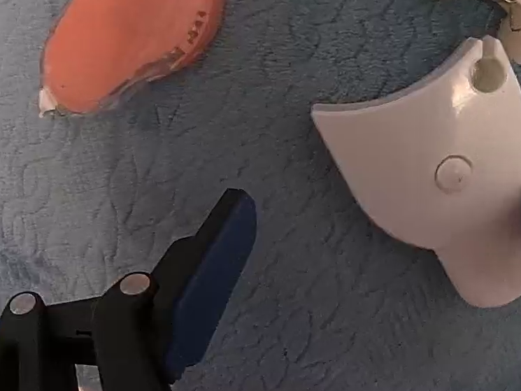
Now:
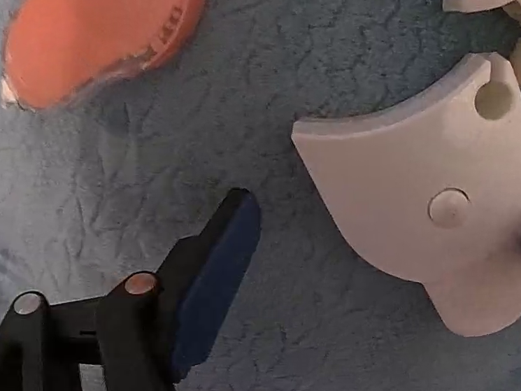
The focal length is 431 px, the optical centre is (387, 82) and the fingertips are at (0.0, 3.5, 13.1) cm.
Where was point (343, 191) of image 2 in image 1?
[358, 163]
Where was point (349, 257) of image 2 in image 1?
[364, 235]
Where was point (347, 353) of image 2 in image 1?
[371, 335]
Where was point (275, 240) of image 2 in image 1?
[294, 224]
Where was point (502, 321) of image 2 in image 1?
[515, 290]
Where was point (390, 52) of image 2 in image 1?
[389, 40]
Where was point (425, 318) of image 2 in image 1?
[442, 293]
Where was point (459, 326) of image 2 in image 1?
[474, 296]
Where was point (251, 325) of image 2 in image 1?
[280, 310]
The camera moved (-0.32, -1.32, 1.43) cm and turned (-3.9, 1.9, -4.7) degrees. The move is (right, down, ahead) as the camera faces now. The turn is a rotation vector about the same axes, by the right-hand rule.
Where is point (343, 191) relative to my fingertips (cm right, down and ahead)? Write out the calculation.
Same point in image 1: (358, 163)
Lens distortion: small
Without the rotation = (358, 163) rotated by (3.9, -1.9, 4.7) degrees = (339, 130)
Parallax in y = 130 - 191 = -61 px
Pixels from centre = 130 - 82 = 48 px
Depth = (focal length · move down - pixels from centre · move ahead) / parallax = (431 · (-1.32) - 48 · 1.43) / (-61) = (-568.92 - 68.64) / (-61) = -637.56 / (-61) = 10.5 cm
Right of the camera = (x - centre x) · depth / focal length = (343 - 387) · 10.5 / 431 = -1.1 cm
Down from the camera = (y - centre y) · depth / focal length = (191 - 82) · 10.5 / 431 = 2.7 cm
From the fingertips = (right, down, depth) - fingertips = (-1.1, 2.7, 10.5) - (0.0, 3.5, 13.1) = (-1.1, -0.8, -2.6) cm
If I closed now, would that point be between the fingertips? maybe
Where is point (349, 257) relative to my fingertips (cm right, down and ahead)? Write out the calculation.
Same point in image 1: (364, 235)
Lens distortion: large, but it has little effect on this depth
Without the rotation = (364, 235) rotated by (3.9, -1.9, 4.7) degrees = (339, 200)
Parallax in y = 200 - 257 = -57 px
Pixels from centre = 200 - 82 = 118 px
Depth = (focal length · move down - pixels from centre · move ahead) / parallax = (431 · (-1.32) - 118 · 1.43) / (-57) = (-568.92 - 168.74) / (-57) = -737.66 / (-57) = 12.9 cm
Right of the camera ≈ -1.2 cm
Down from the camera ≈ 5.6 cm
From the fingertips = (right, down, depth) - fingertips = (-1.2, 5.6, 12.9) - (0.0, 3.5, 13.1) = (-1.2, 2.1, -0.2) cm
If I closed now, would that point be between the fingertips? no
